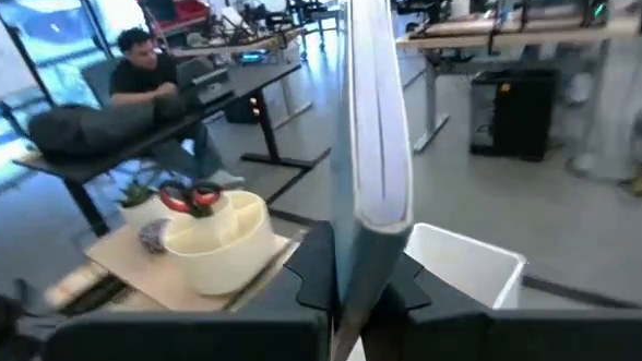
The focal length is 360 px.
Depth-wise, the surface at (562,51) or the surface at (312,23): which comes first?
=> I'd say the surface at (562,51).
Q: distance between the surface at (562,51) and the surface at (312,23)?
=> It's about 2.05 metres.
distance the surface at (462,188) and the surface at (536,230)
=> Estimated: 0.51 metres.
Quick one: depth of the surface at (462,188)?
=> Approximately 2.25 metres.
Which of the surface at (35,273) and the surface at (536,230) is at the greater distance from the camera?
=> The farther one is the surface at (35,273).
